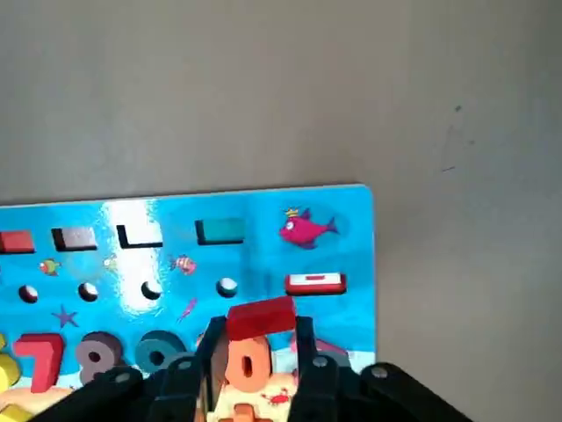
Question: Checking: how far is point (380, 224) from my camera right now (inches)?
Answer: 6.9 in.

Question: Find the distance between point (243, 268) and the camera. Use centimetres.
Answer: Maybe 18.4 cm.

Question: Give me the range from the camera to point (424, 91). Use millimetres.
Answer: The depth is 158 mm.

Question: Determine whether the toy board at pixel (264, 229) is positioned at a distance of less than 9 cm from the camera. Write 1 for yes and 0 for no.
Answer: 0

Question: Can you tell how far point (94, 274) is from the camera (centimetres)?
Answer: That's 19.3 cm.

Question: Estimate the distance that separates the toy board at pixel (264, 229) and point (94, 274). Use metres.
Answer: Around 0.103 m, point to point.

